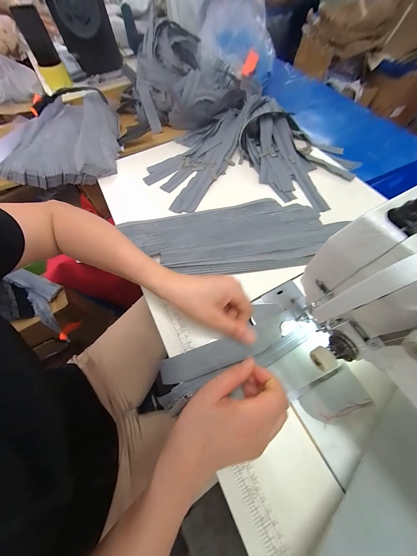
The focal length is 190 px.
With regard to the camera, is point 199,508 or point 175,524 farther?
point 199,508

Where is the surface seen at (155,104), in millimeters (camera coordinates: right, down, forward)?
(-148, -486, 535)

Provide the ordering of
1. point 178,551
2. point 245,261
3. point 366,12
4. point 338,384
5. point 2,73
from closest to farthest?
1. point 338,384
2. point 245,261
3. point 178,551
4. point 2,73
5. point 366,12

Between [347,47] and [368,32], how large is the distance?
0.12 m

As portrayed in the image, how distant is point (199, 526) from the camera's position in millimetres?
710

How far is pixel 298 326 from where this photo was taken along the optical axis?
0.956 ft

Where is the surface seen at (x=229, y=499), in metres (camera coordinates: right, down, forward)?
(0.024, 0.253, 0.218)

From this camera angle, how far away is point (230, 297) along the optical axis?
25.2cm

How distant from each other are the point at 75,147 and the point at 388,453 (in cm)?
80.1

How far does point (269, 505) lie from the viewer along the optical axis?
0.21 meters

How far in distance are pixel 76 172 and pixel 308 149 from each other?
571mm

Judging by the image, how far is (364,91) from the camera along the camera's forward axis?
1.47m

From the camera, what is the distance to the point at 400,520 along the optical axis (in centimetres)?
18.9

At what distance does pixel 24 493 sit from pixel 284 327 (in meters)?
0.36

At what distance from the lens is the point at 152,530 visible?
0.18 m

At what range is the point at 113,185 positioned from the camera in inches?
18.34

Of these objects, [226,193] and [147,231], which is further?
[226,193]

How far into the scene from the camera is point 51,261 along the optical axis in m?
0.53

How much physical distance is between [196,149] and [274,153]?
19.5 centimetres

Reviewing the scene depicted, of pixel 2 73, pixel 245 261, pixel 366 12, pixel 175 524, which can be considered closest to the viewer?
pixel 175 524

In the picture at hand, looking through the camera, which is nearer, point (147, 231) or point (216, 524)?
point (147, 231)

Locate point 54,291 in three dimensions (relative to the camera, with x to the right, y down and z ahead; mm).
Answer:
(-448, 38, 552)

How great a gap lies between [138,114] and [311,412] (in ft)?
2.74
